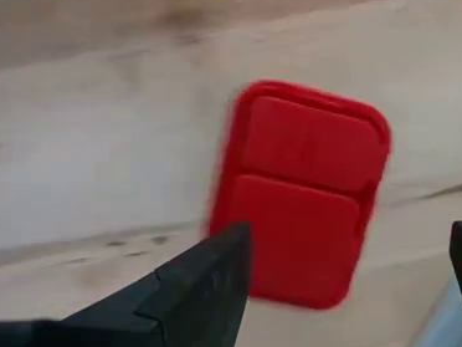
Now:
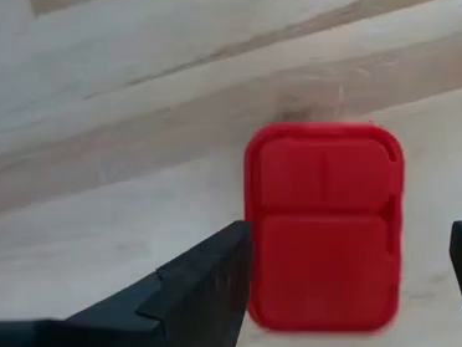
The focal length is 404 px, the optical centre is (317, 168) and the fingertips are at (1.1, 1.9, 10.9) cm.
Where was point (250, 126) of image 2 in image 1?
[138, 23]
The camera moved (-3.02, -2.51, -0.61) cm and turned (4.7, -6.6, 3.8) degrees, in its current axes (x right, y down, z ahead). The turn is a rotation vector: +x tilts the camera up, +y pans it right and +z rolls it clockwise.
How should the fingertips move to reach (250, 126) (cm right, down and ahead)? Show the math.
In image 1: (138, 23)
Lens distortion: small
Without the rotation = (138, 23) rotated by (-4.7, 6.6, -3.8) degrees = (187, 75)
Shift in x = 187 − 250 = -63 px
Pixels from centre = 187 − 317 = -130 px
Depth = (focal length × move right − pixels from centre × move ahead) ÷ shift = (404 × (-3.02) − (-130) × (-0.61)) ÷ (-63) = (-1220.08 − 79.3) ÷ (-63) = -1299.38 ÷ (-63) = 20.6 cm
Right of the camera = (x − centre x) × depth ÷ focal length = (250 − 317) × 20.6 ÷ 404 = -3.4 cm
Down from the camera = (y − centre y) × depth ÷ focal length = (126 − 168) × 20.6 ÷ 404 = -2.1 cm
Offset = (right, down, depth) − fingertips = (-3.4, -2.1, 20.6) − (1.1, 1.9, 10.9) = (-4.5, -4.0, 9.7) cm
Would the fingertips close on that exact spot? no
